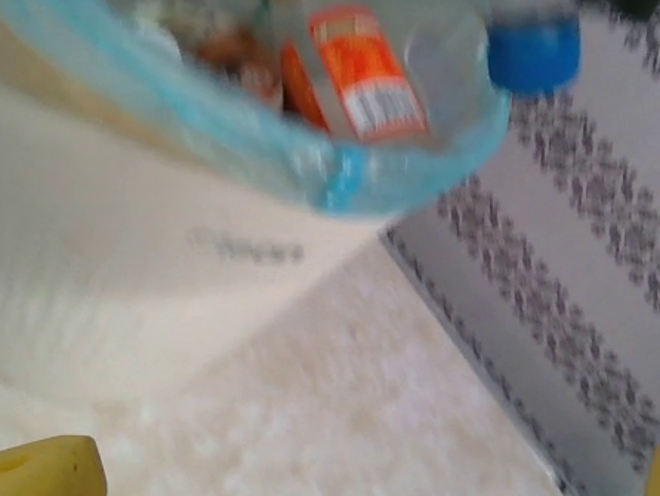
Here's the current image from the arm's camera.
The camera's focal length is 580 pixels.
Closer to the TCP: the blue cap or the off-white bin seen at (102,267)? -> the blue cap
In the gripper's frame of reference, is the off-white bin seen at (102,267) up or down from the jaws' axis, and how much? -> down by 3.8 cm
